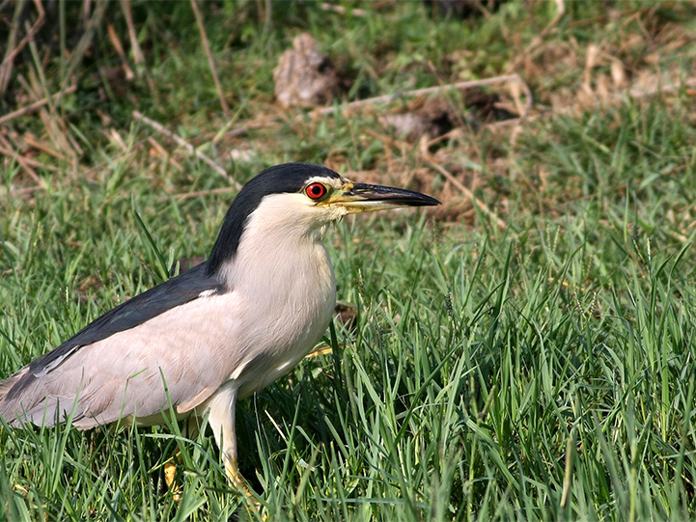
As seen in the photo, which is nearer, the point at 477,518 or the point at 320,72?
the point at 477,518

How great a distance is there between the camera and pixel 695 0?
45.2 feet

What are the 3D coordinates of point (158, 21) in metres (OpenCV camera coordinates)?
(-1.46, -1.84, 13.82)

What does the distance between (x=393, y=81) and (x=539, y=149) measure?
2.38 metres

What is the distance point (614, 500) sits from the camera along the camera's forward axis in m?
5.03

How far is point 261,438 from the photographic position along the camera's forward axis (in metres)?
6.57

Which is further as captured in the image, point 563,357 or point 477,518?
point 563,357

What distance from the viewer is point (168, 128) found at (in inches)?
485

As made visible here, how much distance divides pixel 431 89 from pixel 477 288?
14.4 ft

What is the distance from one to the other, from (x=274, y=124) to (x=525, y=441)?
6.96m

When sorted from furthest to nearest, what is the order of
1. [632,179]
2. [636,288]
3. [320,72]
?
[320,72]
[632,179]
[636,288]

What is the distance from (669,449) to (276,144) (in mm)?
6648

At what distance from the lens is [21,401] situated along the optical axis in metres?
6.31

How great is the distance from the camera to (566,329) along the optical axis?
683 cm

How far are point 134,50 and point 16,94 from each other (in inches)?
34.8

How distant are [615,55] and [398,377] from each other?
7.39m

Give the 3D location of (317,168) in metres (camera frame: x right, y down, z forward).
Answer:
(-0.11, -0.33, 6.32)

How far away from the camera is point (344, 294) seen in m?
8.47

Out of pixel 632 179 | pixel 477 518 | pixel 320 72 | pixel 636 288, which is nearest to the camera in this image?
pixel 477 518

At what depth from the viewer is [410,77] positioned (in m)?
13.1

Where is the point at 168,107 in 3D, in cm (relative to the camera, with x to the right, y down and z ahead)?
(-126, -108, 1263)

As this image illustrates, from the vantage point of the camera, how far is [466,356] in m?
5.96

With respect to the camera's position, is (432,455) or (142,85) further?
(142,85)
